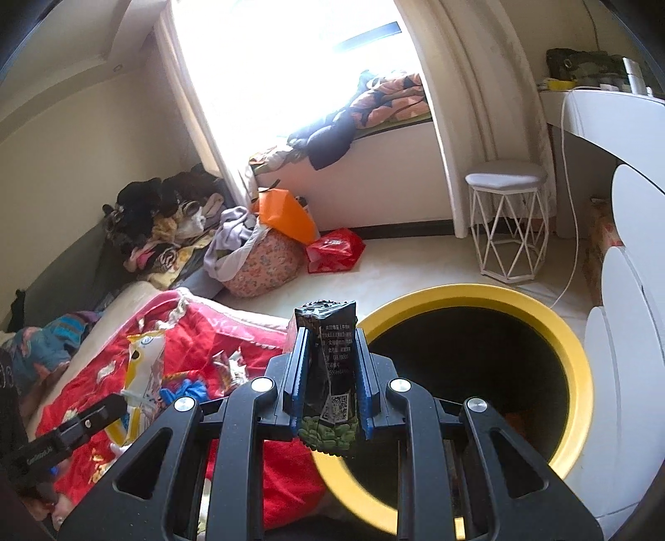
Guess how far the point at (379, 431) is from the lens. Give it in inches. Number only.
2.5
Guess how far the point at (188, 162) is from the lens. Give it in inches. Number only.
84.1
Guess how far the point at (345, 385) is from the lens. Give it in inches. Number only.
3.9
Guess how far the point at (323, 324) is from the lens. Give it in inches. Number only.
4.3
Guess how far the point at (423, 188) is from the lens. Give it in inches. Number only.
48.8
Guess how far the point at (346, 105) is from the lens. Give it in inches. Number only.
45.8
